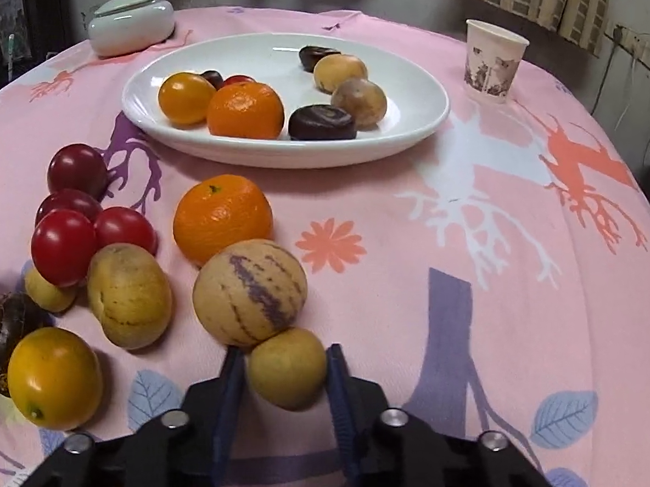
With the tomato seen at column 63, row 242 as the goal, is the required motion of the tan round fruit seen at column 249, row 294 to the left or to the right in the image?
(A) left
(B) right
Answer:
(A) left
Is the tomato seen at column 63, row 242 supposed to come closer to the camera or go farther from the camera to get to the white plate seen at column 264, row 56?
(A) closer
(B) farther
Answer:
(B) farther
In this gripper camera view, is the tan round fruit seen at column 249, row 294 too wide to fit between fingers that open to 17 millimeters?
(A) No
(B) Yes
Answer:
(B) Yes
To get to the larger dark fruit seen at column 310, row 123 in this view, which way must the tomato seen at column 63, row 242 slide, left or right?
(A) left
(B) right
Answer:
(B) right
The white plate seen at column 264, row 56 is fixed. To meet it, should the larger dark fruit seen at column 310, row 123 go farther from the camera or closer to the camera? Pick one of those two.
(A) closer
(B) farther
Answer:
(B) farther
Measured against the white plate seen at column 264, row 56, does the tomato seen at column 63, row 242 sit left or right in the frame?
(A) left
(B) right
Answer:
(A) left
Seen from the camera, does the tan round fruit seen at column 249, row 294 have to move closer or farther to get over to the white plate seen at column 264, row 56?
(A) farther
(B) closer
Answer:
(A) farther
